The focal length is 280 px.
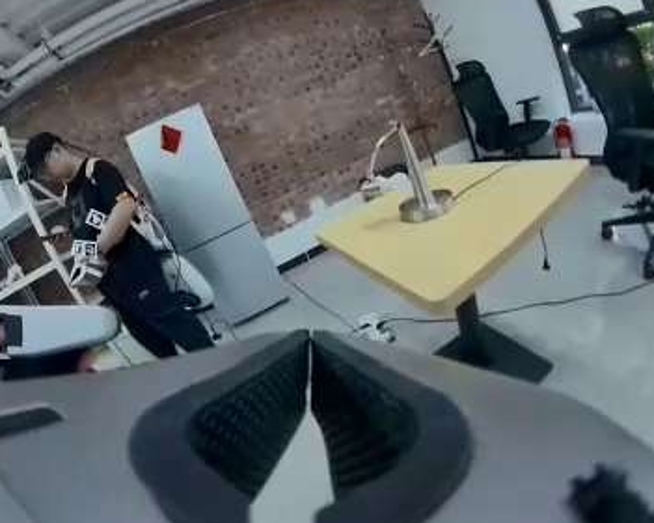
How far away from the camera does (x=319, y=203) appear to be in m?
2.531

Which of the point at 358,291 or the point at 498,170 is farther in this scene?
the point at 358,291

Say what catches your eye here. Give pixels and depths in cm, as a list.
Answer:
- lamp (416, 183): 67.5 cm

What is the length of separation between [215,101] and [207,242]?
1.219 m

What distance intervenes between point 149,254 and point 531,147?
3171mm

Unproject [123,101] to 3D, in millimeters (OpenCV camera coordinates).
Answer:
(-1696, -1234, 1716)

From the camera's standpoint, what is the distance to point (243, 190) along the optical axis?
227.9 centimetres

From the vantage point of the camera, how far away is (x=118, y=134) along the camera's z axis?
5.896 feet

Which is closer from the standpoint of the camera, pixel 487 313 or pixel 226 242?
pixel 487 313

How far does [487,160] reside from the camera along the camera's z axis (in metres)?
2.736

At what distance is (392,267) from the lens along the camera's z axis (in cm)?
57.6

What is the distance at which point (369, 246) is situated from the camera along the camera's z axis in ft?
2.273

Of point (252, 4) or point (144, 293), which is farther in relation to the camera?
point (252, 4)

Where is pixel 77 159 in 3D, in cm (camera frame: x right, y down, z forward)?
(-116.8, -41.1, 96.6)

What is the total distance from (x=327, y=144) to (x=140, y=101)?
168.1 cm

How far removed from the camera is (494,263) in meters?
0.452

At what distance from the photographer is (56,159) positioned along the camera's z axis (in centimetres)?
88.2

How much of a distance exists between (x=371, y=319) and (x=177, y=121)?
1.635 meters
